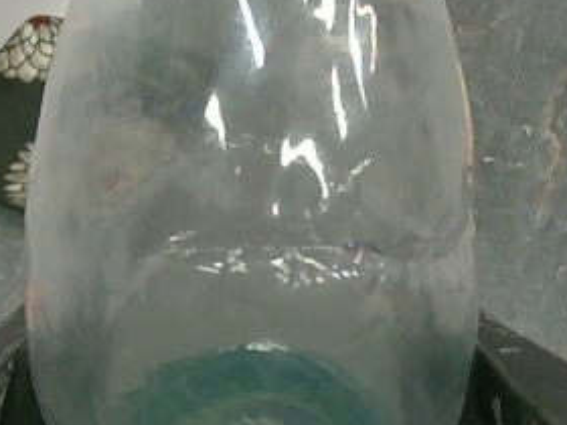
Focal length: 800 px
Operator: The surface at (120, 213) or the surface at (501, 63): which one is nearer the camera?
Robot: the surface at (120, 213)
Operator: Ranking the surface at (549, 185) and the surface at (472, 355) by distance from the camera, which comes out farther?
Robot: the surface at (549, 185)
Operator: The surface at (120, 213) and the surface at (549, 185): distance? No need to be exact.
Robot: 571 mm
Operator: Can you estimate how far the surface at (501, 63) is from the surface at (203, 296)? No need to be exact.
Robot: 655 mm
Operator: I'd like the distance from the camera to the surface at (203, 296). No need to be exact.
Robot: 77 mm
